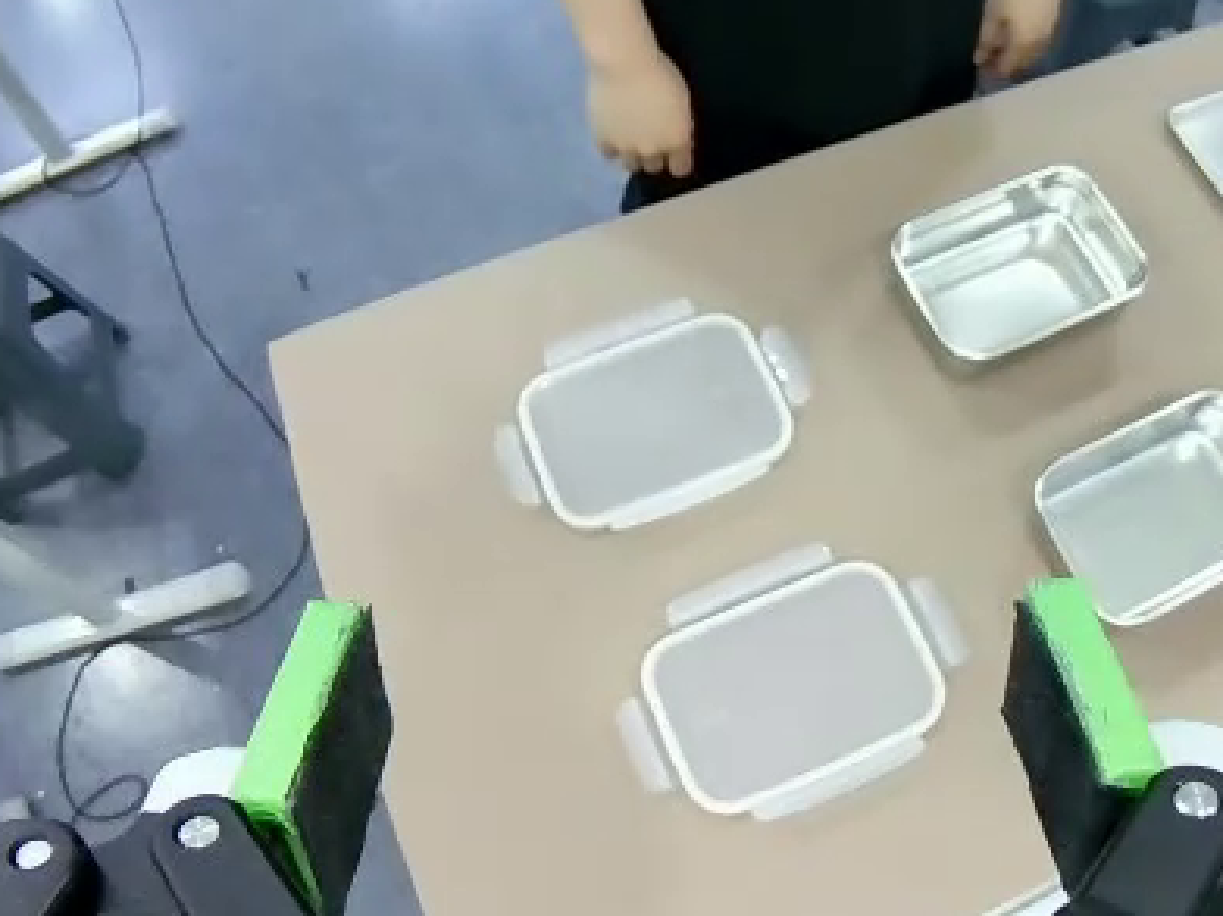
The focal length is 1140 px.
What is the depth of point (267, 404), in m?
1.830
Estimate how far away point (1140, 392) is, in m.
0.838
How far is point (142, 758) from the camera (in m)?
1.536
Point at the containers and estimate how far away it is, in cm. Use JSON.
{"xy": [1018, 261], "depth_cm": 90.0}
